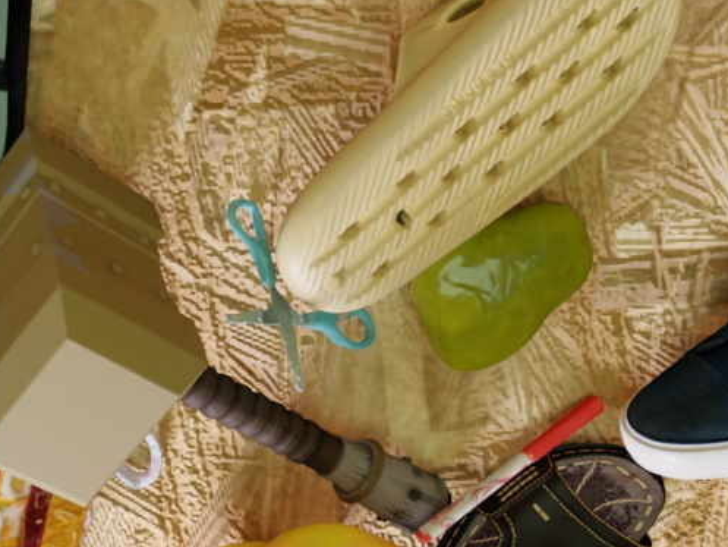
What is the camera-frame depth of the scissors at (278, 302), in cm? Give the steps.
Edge pixels: (227, 205), (366, 348)
True size across the line of sight ≈ 11.1 cm
Apparent size = sqrt((366 - 227)^2 + (348 - 205)^2) = 199 px
Focal length ≈ 1340 px
Depth = focal length * true size / apparent size = 1340 * 11.1 / 199 = 74.7 cm
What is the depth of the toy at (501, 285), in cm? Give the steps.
Edge pixels: (428, 340), (587, 229)
True size across the line of sight ≈ 11.1 cm
Apparent size = sqrt((587 - 428)^2 + (340 - 229)^2) = 194 px
Depth = focal length * true size / apparent size = 1340 * 11.1 / 194 = 76.7 cm
